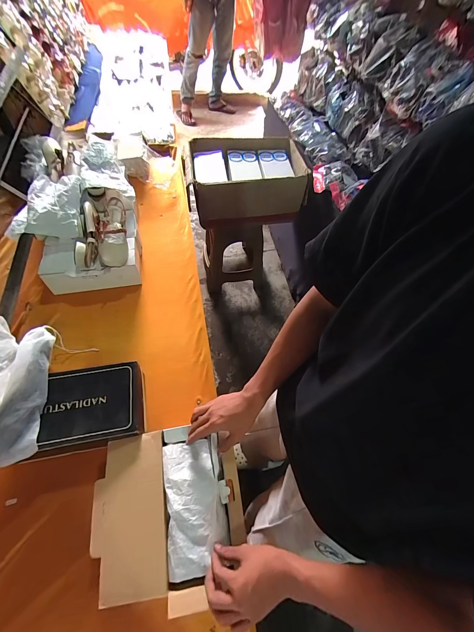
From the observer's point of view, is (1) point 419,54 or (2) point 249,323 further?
(2) point 249,323

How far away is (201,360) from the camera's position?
2.517ft

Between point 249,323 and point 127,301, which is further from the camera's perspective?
point 249,323

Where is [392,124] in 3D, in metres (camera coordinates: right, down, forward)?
(0.619, -0.761, 1.093)

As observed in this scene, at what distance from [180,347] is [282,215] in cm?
90.7

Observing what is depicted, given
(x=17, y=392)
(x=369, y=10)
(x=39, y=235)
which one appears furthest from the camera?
(x=369, y=10)

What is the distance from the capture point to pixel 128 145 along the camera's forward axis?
1.324 metres

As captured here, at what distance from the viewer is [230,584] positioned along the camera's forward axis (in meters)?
0.419

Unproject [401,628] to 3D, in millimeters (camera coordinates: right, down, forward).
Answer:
(179, 341, 301)

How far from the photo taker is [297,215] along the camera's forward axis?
1.376 meters

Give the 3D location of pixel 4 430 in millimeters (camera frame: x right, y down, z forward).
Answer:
(-437, 216, 518)

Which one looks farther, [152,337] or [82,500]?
[152,337]

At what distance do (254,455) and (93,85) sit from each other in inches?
85.50

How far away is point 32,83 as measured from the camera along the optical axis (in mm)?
1177

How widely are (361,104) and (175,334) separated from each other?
1.278 m

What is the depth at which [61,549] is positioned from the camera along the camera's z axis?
57.3cm

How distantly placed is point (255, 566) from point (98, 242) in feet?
2.802

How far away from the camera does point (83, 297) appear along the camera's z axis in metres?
0.867

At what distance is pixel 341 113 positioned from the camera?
134.3 centimetres

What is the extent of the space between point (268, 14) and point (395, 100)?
1.255m

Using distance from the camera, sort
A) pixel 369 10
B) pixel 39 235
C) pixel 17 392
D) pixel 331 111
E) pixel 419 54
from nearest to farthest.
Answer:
pixel 17 392 → pixel 39 235 → pixel 419 54 → pixel 369 10 → pixel 331 111

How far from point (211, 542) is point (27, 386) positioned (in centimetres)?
46.8

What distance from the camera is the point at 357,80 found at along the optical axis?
1182mm
